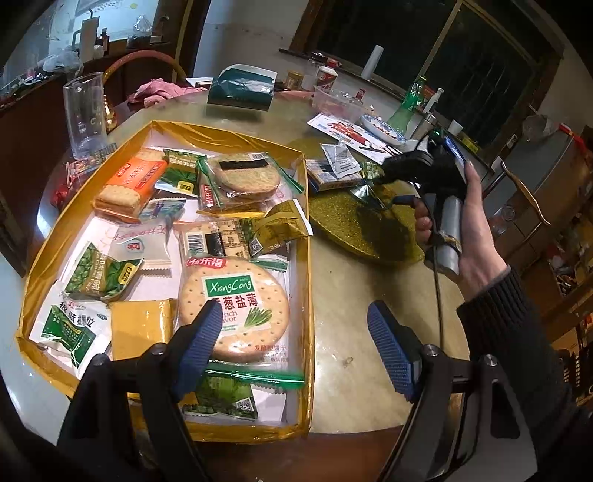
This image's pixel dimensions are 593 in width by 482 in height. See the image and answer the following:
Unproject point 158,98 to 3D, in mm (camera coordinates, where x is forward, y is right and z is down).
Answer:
(409, -340, -367)

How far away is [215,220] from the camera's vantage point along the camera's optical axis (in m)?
0.209

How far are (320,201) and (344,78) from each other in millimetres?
1504

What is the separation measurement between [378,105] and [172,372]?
5.849 ft

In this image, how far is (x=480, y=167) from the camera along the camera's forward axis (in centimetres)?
131.1

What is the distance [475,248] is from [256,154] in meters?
0.273

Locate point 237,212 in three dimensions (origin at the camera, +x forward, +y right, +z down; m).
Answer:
(0.230, -0.059, -0.034)

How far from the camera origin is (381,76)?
4.019ft

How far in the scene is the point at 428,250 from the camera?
0.212 metres

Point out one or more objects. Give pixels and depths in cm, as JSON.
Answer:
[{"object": "XiangCong cracker pack", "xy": [234, 297], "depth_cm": 14.6}]

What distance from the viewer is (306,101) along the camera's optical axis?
2.098ft

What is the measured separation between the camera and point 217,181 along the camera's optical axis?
0.713ft

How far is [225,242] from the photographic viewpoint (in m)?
0.195

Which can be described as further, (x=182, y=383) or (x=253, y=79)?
(x=253, y=79)

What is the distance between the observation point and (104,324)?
12.2 cm

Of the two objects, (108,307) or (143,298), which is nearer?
(108,307)

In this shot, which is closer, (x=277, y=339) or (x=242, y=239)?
(x=277, y=339)

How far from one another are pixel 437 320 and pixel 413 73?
1.698m
